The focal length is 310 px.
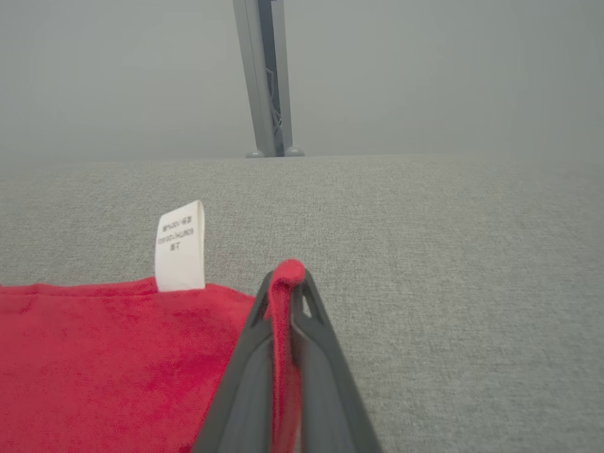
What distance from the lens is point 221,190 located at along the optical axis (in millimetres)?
256

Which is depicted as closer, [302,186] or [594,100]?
[302,186]

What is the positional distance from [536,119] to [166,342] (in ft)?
2.13

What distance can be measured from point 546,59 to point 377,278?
532 millimetres

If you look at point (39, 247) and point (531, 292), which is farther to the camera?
point (39, 247)

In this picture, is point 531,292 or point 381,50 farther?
point 381,50

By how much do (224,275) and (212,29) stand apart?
0.47 m

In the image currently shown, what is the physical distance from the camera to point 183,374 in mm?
124

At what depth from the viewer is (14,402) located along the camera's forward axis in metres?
0.11

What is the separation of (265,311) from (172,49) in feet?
1.84

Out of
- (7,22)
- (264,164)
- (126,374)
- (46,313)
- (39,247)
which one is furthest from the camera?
(7,22)

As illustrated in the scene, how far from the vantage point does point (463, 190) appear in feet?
0.80

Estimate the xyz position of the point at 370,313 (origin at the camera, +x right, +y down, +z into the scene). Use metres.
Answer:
(0.033, 0.043, 0.151)

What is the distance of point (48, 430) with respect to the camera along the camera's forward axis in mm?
107

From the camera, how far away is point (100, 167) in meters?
0.32

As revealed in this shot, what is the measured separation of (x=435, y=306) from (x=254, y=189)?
16.0 centimetres

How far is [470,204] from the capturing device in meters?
0.23

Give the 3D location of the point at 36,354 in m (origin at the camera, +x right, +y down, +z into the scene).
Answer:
(-0.123, 0.059, 0.129)

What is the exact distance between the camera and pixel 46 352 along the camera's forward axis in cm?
13.0

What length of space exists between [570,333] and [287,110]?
516 mm

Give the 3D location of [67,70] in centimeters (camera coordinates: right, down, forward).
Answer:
(-40.5, -27.2, 52.4)

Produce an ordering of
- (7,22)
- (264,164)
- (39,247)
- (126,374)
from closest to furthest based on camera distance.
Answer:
(126,374), (39,247), (264,164), (7,22)

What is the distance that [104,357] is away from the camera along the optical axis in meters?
0.13
